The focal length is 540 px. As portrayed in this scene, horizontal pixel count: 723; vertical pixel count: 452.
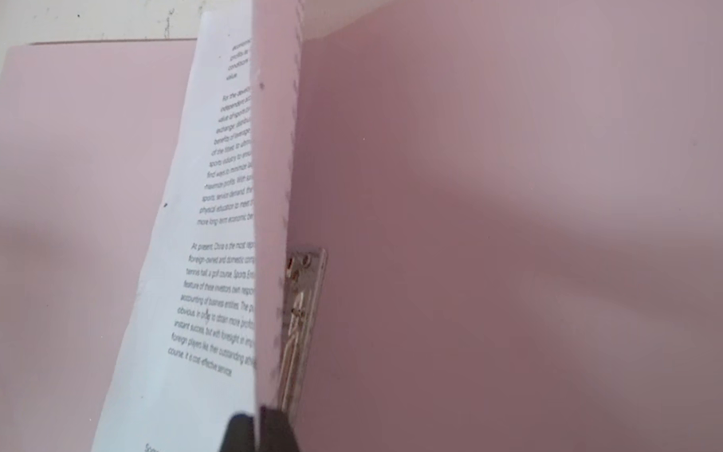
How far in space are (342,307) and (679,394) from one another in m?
0.107

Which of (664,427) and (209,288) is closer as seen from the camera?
(664,427)

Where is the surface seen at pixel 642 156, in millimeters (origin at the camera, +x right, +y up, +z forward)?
(95, 25, 209)

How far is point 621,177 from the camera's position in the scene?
21.0 cm

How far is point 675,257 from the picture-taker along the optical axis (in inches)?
7.82

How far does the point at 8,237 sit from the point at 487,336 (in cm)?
27.5

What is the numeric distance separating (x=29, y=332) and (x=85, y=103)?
0.136 metres

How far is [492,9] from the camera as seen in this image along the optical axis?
0.245m

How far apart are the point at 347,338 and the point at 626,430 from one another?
9.0 cm

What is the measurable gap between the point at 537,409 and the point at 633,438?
0.082 feet

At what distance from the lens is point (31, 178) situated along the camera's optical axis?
311 millimetres

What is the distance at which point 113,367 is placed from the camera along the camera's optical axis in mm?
249

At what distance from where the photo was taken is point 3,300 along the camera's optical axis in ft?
0.938

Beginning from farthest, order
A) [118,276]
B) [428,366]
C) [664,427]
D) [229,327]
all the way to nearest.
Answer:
1. [118,276]
2. [229,327]
3. [428,366]
4. [664,427]

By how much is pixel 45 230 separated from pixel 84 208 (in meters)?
0.030

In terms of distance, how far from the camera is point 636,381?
0.193 metres

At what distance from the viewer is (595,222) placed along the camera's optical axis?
0.208 m

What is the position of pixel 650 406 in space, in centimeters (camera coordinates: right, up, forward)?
(8.2, -4.8, 19.0)

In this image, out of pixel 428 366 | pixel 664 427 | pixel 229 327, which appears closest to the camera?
pixel 664 427

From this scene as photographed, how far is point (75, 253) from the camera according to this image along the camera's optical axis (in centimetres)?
27.9

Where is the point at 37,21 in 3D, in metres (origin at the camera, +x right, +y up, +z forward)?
(-0.253, 0.148, 0.365)

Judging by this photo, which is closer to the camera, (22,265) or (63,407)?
(63,407)

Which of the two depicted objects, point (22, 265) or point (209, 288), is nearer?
point (209, 288)
